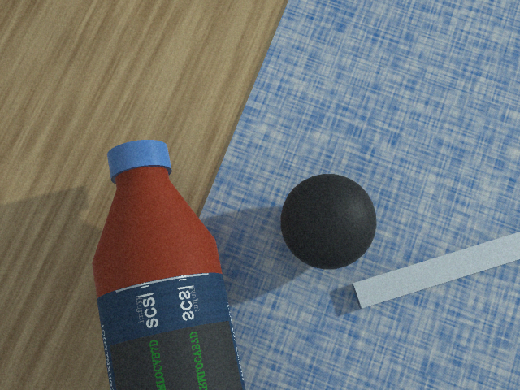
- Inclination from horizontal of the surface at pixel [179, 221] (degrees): 46°
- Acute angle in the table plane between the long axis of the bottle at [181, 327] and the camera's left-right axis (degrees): 78°
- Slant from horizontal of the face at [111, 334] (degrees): 47°
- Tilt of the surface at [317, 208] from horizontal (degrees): 20°
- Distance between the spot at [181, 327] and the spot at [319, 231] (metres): 0.08 metres
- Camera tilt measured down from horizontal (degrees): 76°
